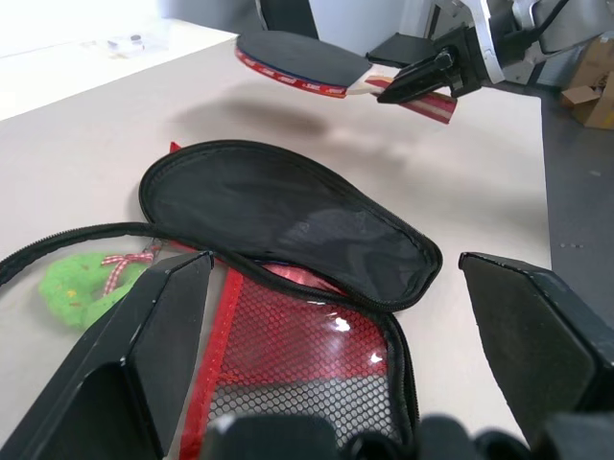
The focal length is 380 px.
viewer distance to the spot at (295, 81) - 386mm
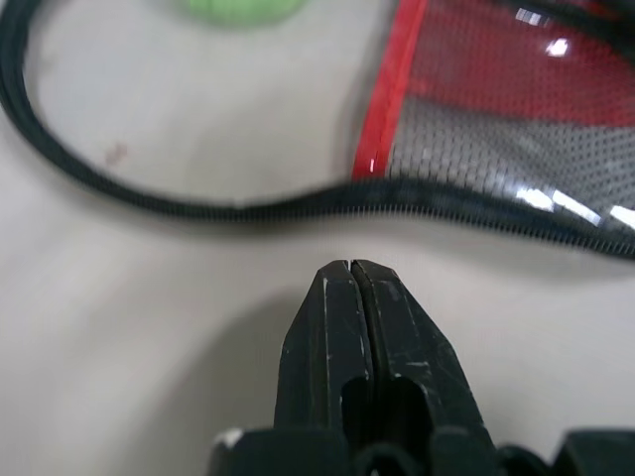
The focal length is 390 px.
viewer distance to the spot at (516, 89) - 150mm
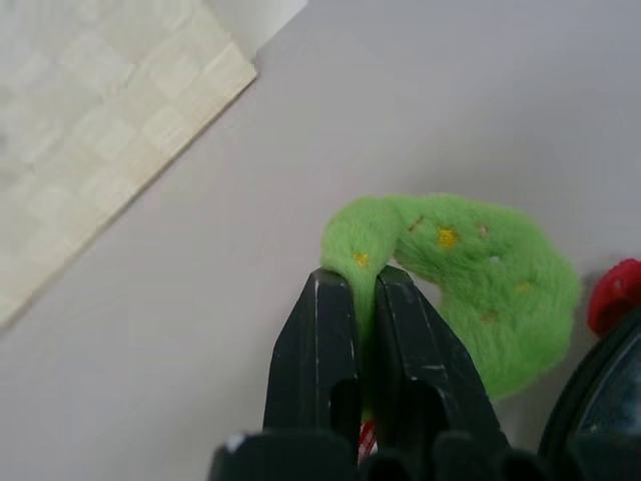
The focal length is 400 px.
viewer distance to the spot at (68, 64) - 274mm
